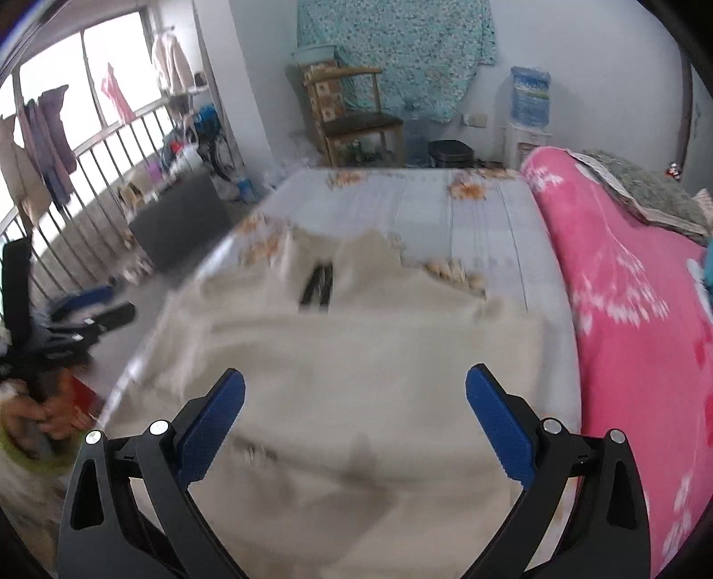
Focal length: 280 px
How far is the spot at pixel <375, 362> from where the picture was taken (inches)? 10.0 in
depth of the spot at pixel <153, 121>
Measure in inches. 64.7 in
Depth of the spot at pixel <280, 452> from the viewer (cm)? 21.1 cm
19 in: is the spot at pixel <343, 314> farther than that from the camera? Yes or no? no
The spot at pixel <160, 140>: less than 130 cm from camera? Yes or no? no
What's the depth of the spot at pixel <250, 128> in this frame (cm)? 141.8 cm
